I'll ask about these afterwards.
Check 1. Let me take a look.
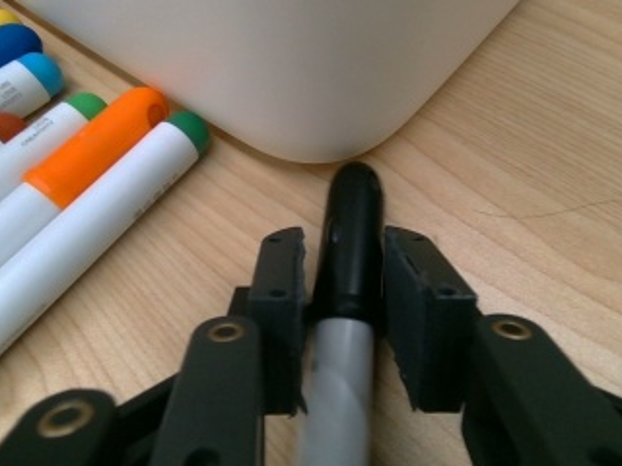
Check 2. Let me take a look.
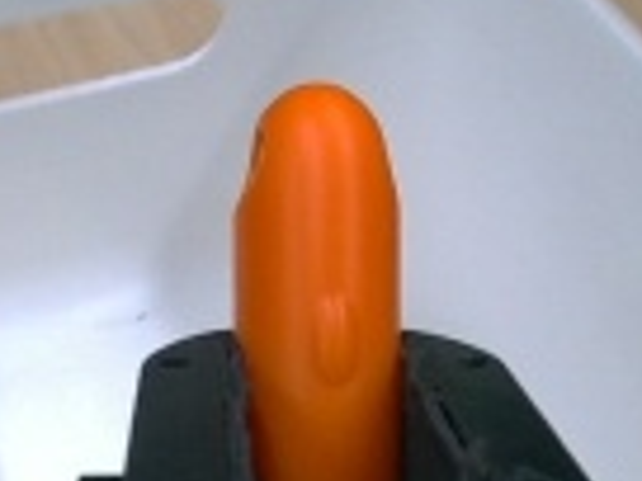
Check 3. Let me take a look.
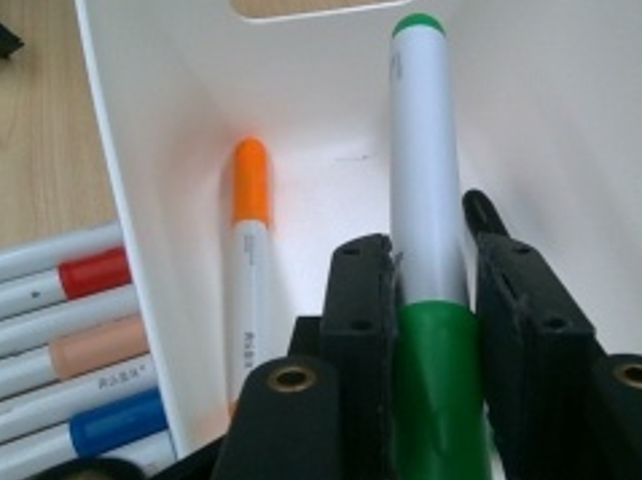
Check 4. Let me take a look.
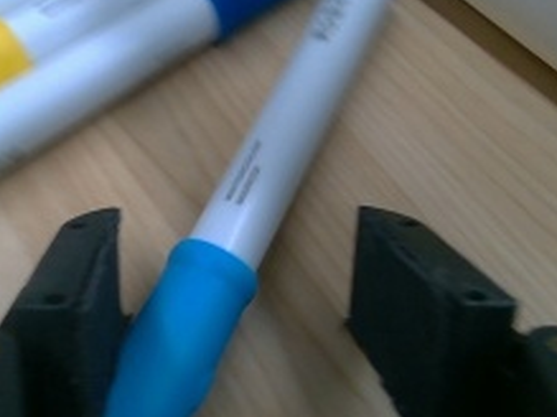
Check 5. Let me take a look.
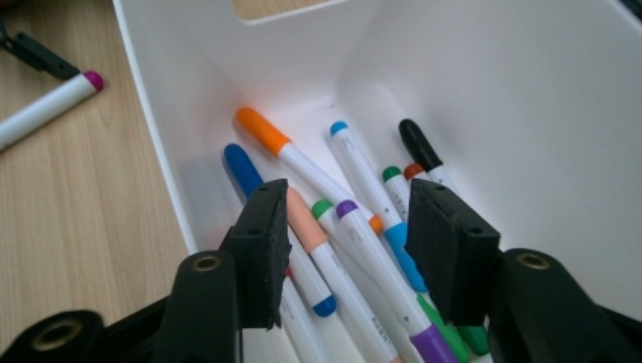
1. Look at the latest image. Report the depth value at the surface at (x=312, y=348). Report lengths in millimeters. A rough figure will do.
196
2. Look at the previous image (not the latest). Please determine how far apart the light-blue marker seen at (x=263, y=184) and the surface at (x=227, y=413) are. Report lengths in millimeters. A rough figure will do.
43
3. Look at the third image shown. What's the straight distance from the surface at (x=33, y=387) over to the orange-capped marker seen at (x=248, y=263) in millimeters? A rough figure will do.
96
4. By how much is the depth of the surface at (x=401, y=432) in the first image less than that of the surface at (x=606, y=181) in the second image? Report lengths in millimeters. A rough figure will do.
137
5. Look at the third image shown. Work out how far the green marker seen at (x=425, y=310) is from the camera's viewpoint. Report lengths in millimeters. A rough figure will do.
95
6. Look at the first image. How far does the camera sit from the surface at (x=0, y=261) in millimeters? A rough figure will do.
106
